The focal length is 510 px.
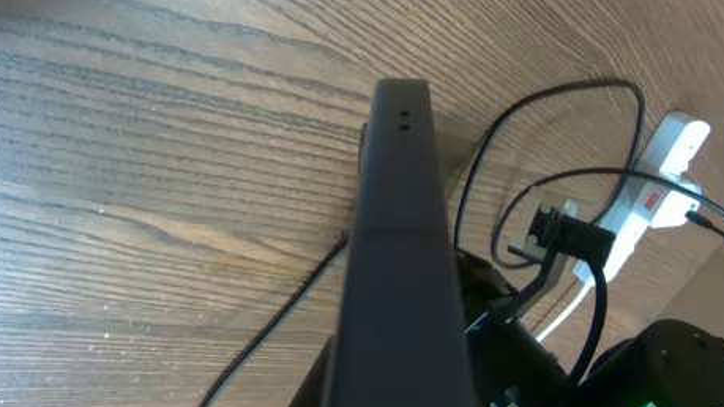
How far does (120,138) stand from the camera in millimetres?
236

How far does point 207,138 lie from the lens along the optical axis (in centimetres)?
25.8

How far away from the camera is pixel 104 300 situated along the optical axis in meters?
0.283

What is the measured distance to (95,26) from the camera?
20.4cm

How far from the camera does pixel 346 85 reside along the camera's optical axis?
0.283 meters

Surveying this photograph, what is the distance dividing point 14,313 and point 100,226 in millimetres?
62

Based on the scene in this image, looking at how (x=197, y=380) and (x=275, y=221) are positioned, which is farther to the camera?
(x=197, y=380)

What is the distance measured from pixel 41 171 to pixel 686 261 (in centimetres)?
88.2

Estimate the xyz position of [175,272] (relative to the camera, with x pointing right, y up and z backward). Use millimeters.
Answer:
(-106, -39, -297)

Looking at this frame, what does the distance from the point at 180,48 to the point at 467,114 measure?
195 mm

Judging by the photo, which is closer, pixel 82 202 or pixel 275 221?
pixel 82 202

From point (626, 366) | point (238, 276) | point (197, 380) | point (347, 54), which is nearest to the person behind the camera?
point (626, 366)

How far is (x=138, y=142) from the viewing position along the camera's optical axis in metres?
0.242

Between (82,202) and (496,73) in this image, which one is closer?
(82,202)

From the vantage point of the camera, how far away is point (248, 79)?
0.825ft

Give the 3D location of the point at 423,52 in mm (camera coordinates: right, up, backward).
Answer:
(36, 89, -297)

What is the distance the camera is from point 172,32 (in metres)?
0.221

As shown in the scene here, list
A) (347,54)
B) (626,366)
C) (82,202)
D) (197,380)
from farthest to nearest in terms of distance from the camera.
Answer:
1. (197,380)
2. (347,54)
3. (82,202)
4. (626,366)

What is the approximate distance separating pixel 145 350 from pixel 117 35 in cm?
19.7

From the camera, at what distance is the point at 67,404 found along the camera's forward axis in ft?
1.026

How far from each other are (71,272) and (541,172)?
354 millimetres

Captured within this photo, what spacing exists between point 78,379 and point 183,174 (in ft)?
0.480

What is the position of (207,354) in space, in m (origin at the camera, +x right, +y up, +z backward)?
(-0.104, -0.101, -0.350)
